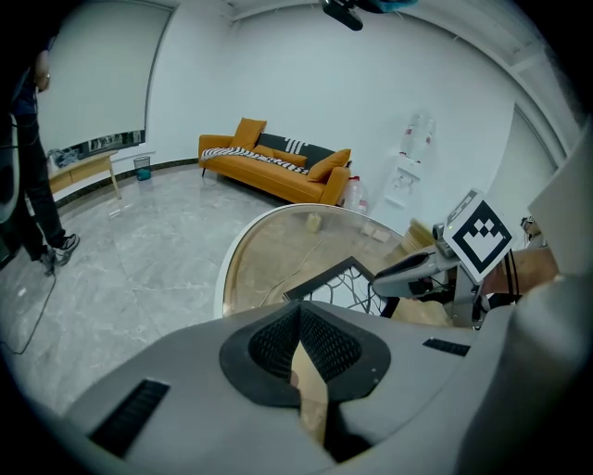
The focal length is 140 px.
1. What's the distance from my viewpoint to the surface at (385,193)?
48.6 in
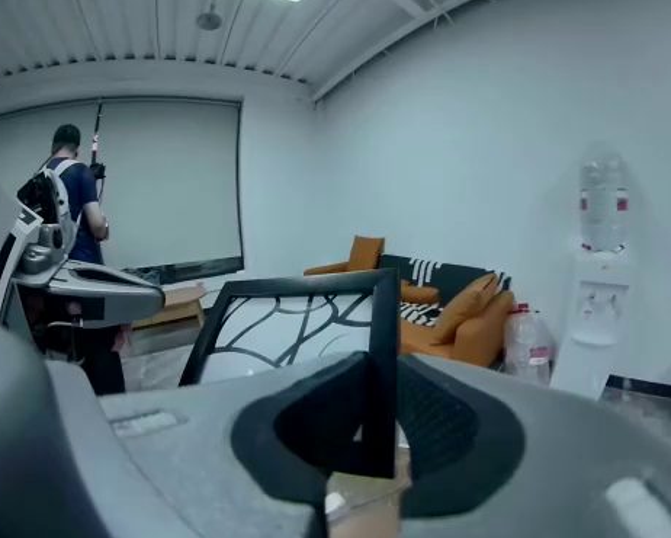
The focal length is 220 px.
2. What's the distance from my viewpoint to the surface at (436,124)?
68.3 in
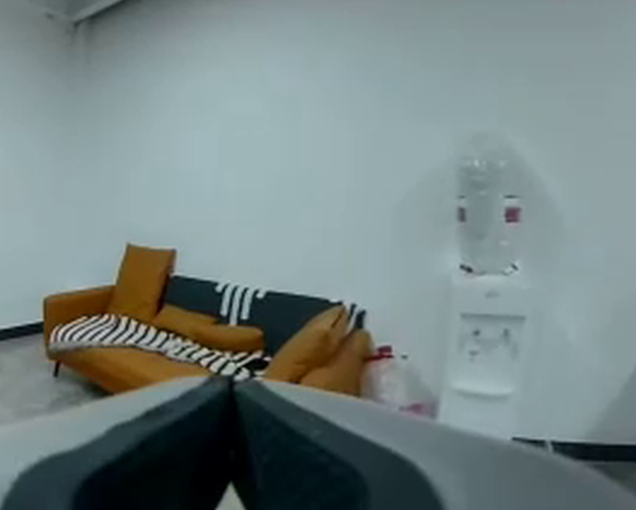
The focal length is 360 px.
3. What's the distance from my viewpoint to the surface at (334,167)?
75.5 in
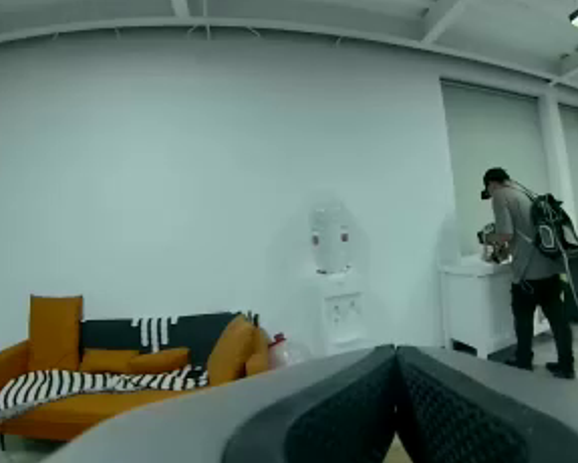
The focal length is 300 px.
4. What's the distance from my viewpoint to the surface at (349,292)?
80.6 in
